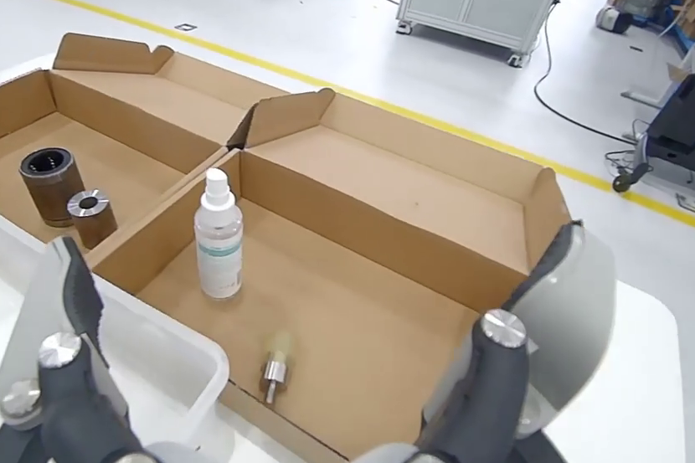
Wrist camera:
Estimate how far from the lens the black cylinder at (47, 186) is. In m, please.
around 0.391 meters
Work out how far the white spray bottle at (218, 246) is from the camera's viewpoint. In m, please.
around 0.330 meters
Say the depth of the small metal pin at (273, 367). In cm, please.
around 32.1 centimeters
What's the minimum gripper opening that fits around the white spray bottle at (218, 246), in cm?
around 3.8 centimeters
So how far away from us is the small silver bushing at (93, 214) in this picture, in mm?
around 379 millimeters
